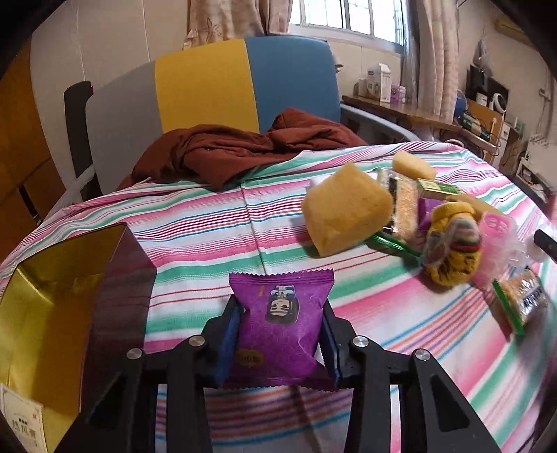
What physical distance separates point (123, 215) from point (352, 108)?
91.3 cm

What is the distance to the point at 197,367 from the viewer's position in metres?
0.063

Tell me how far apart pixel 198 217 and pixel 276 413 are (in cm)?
19.9

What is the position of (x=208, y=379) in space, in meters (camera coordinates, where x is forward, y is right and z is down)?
(0.060, -0.024, 0.047)

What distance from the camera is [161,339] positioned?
0.122m

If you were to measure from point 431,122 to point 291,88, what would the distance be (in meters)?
0.629

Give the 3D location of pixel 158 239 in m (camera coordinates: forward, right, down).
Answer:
(0.201, -0.126, -0.005)

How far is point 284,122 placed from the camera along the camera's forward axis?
1.686 feet

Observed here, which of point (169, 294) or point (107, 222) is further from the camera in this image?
point (107, 222)

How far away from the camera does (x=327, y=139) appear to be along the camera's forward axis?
0.323m

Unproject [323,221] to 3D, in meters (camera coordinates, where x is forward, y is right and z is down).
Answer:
(0.164, 0.036, -0.018)

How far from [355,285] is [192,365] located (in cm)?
12.6

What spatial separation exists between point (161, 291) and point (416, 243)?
0.731 feet

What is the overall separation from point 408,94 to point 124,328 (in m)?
1.706

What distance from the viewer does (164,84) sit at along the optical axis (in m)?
0.559

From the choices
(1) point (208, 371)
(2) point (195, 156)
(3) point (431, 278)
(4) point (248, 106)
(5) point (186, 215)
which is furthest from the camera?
(4) point (248, 106)

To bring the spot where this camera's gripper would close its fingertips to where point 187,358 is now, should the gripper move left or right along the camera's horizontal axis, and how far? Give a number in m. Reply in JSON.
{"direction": "left", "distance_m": 0.032}

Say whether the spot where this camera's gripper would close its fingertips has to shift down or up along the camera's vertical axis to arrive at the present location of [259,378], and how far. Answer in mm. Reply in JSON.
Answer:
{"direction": "down", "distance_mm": 23}

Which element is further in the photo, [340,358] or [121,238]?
[121,238]

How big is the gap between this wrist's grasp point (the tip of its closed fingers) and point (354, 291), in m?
0.059

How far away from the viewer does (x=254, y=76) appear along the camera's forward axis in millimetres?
628

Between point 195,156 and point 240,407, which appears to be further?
point 195,156

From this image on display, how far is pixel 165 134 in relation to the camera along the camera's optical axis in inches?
11.97

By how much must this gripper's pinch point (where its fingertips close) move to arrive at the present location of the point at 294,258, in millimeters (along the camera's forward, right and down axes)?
(43, 14, -23)

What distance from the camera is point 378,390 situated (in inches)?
1.92

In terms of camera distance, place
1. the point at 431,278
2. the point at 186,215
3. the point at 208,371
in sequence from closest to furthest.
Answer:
the point at 208,371
the point at 431,278
the point at 186,215

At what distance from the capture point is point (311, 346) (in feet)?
0.283
